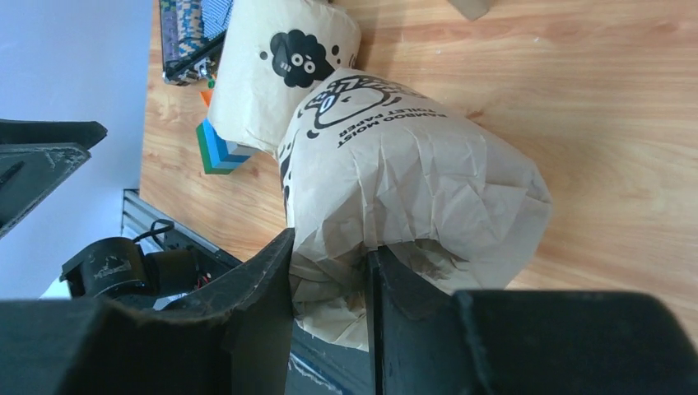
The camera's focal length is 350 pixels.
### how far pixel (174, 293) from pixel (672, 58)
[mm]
roughly 526 mm

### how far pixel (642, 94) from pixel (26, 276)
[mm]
roughly 855 mm

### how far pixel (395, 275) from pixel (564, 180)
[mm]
roughly 178 mm

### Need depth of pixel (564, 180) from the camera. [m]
roughly 0.220 m

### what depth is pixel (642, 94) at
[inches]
roughly 7.7 in

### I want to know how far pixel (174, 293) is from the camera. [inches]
roughly 18.2 in

